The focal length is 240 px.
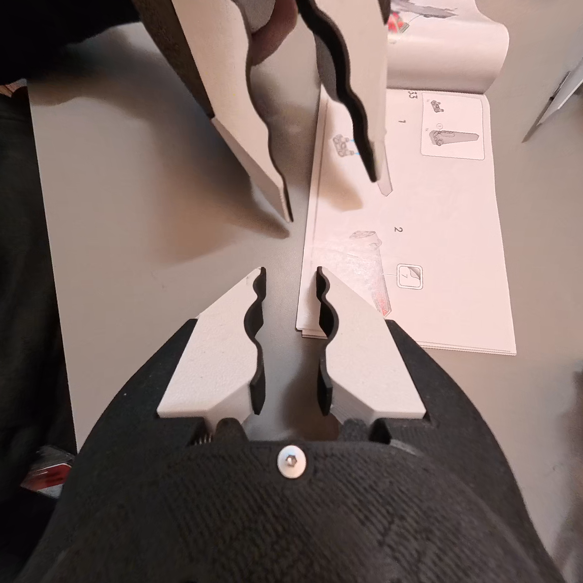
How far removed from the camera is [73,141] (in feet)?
0.597

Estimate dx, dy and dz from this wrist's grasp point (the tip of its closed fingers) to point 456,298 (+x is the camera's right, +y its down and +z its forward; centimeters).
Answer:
(10.3, 1.9, 0.0)

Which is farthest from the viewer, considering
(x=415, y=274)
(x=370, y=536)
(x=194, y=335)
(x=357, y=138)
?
(x=415, y=274)

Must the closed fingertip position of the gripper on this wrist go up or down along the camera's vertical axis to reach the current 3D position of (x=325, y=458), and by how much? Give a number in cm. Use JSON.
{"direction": "down", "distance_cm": 4.9}

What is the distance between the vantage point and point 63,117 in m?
0.187

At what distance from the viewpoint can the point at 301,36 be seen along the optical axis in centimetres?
20.7

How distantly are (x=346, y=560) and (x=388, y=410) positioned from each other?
32mm

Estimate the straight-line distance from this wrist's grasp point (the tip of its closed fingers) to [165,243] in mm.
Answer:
86

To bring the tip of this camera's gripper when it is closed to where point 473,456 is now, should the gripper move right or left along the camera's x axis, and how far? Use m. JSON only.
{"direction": "right", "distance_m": 0.040}

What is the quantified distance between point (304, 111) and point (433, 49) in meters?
0.100

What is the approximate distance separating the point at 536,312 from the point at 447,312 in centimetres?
5.5

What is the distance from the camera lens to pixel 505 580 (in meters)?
0.037

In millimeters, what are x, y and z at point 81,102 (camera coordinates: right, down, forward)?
(-164, -148, 191)

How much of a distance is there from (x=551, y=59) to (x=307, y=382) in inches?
12.63

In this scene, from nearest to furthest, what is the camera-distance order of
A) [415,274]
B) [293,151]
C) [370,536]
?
[370,536]
[415,274]
[293,151]

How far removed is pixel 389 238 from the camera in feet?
0.534

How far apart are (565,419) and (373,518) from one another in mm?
170

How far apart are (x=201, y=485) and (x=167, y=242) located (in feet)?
0.496

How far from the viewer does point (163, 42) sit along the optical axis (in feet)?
0.326

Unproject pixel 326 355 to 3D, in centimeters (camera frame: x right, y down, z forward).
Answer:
(1.1, 2.1, 7.8)

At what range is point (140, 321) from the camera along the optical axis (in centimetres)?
15.1

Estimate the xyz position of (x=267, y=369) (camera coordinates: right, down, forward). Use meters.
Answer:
(-0.014, 0.046, 0.144)

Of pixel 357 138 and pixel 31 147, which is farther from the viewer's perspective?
pixel 31 147

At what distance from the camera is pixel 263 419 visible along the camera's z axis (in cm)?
13.7

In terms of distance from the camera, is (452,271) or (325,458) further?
(452,271)

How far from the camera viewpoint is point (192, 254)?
0.161m

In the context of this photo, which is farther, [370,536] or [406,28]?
[406,28]
